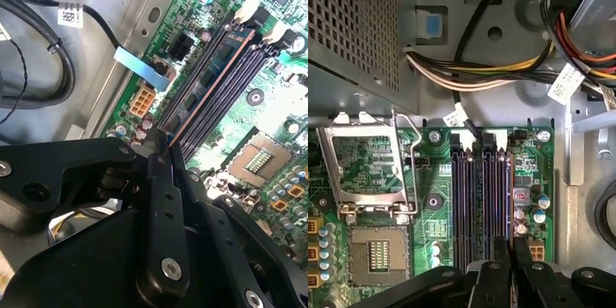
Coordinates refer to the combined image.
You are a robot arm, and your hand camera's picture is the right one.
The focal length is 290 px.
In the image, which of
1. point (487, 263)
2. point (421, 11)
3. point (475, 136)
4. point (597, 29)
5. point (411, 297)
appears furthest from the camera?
point (421, 11)

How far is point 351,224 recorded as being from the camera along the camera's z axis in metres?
0.199

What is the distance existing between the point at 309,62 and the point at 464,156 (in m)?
0.112

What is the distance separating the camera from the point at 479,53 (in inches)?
7.90

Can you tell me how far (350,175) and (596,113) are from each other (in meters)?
0.169

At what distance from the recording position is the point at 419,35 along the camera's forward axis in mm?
204

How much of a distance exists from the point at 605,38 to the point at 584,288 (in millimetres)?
131

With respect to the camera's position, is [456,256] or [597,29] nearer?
[597,29]

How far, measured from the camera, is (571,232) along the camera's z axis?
0.199m

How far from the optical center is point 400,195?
0.192 meters

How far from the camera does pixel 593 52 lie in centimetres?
17.6

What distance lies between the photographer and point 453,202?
0.621ft

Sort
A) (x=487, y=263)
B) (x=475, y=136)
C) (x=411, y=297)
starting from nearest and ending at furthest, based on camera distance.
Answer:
(x=411, y=297)
(x=487, y=263)
(x=475, y=136)

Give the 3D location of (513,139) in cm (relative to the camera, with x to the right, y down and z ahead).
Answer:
(3.4, -0.9, 18.8)

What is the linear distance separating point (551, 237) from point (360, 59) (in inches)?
6.01

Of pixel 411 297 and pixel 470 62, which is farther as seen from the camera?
pixel 470 62

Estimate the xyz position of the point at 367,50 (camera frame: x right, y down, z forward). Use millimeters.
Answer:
(-38, -43, 125)

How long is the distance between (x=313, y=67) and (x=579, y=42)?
136mm

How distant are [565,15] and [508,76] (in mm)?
54

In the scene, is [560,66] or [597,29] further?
[560,66]

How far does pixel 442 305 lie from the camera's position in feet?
0.333

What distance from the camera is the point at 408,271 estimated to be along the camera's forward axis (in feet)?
0.641

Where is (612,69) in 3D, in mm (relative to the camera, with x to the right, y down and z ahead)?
(87, -49, 161)
